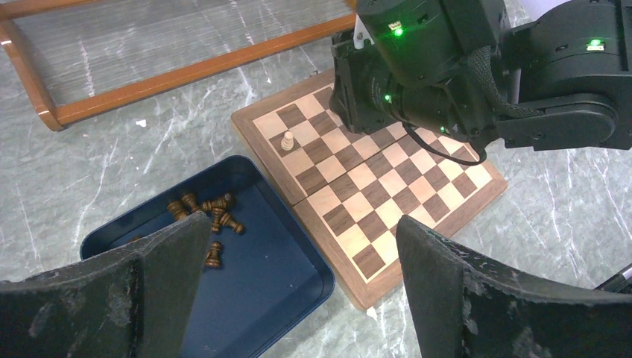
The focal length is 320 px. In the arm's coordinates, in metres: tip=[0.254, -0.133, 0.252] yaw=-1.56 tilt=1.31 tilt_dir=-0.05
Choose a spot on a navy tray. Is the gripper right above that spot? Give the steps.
Navy tray: at (257, 296)
Where the gripper would land: (262, 280)
Offset right in the picture ≈ -0.004 m
Offset up in the picture ≈ -0.017 m
Picture right, in the arm's axes = (cos(yaw), sin(yaw)) = (cos(-1.56), sin(-1.56)) = (0.011, -1.000)
Picture up, in the arm's axes = (-sin(yaw), cos(yaw)) = (1.000, 0.011)
Move = offset right · picture right + offset up · picture up = -0.004 · (0.011, -1.000) + (-0.017) · (1.000, 0.011) = (-0.017, 0.004) m
Goal = tip + move = (0.254, -0.133) + (-0.017, 0.004) = (0.237, -0.129) m
Distance to move = √((-0.017)² + 0.004²) = 0.017 m
Lined up (within 0.02 m)? 0.017 < 0.02, so yes
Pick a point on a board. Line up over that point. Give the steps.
Board: at (354, 179)
Where the gripper would land: (262, 280)
Offset right in the picture ≈ 0.105 m
Offset up in the picture ≈ 0.127 m
Picture right, in the arm's axes = (cos(yaw), sin(yaw)) = (cos(-1.56), sin(-1.56)) = (0.011, -1.000)
Picture up, in the arm's axes = (-sin(yaw), cos(yaw)) = (1.000, 0.011)
Move = offset right · picture right + offset up · picture up = 0.105 · (0.011, -1.000) + 0.127 · (1.000, 0.011) = (0.128, -0.104) m
Goal = tip + move = (0.254, -0.133) + (0.128, -0.104) = (0.382, -0.237) m
Distance to move = √(0.128² + (-0.104)²) = 0.165 m
Lined up already (within 0.02 m)? 0.165 ≥ 0.02, so no
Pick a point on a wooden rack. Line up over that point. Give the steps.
Wooden rack: at (59, 115)
Where the gripper would land: (262, 280)
Offset right in the picture ≈ -0.244 m
Offset up in the picture ≈ 0.167 m
Picture right, in the arm's axes = (cos(yaw), sin(yaw)) = (cos(-1.56), sin(-1.56)) = (0.011, -1.000)
Picture up, in the arm's axes = (-sin(yaw), cos(yaw)) = (1.000, 0.011)
Move = offset right · picture right + offset up · picture up = -0.244 · (0.011, -1.000) + 0.167 · (1.000, 0.011) = (0.164, 0.246) m
Goal = tip + move = (0.254, -0.133) + (0.164, 0.246) = (0.418, 0.113) m
Distance to move = √(0.164² + 0.246²) = 0.296 m
Lined up already (within 0.02 m)? 0.296 ≥ 0.02, so no
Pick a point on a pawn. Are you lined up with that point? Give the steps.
Pawn: at (226, 221)
Where the gripper would land: (262, 280)
Offset right in the picture ≈ -0.046 m
Offset up in the picture ≈ 0.063 m
Picture right, in the arm's axes = (cos(yaw), sin(yaw)) = (cos(-1.56), sin(-1.56)) = (0.011, -1.000)
Picture up, in the arm's axes = (-sin(yaw), cos(yaw)) = (1.000, 0.011)
Move = offset right · picture right + offset up · picture up = -0.046 · (0.011, -1.000) + 0.063 · (1.000, 0.011) = (0.062, 0.047) m
Goal = tip + move = (0.254, -0.133) + (0.062, 0.047) = (0.316, -0.086) m
Distance to move = √(0.062² + 0.047²) = 0.078 m
Lined up (within 0.02 m)? 0.078 ≥ 0.02, so no
